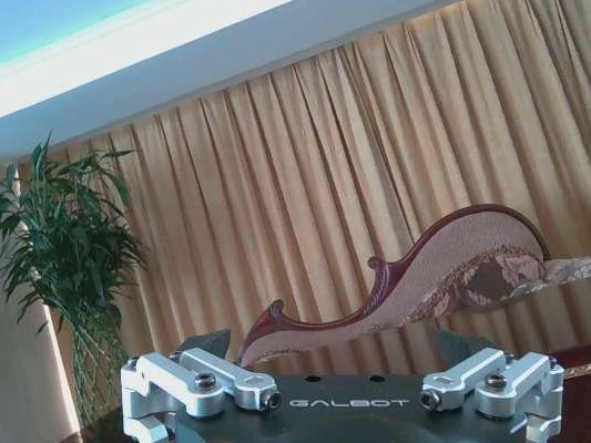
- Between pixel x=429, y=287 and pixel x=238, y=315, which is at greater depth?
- Pixel x=238, y=315 is further away.
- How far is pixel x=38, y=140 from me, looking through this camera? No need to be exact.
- Around 283 centimetres.
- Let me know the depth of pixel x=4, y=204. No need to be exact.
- About 244 centimetres from the camera.
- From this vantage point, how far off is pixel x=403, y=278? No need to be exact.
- Roughly 217 centimetres.
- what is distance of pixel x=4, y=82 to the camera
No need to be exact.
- Close to 239 centimetres.
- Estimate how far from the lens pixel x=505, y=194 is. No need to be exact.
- The camera is 261 centimetres from pixel x=505, y=194.
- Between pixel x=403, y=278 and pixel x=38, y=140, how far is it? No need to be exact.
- Approximately 242 centimetres.
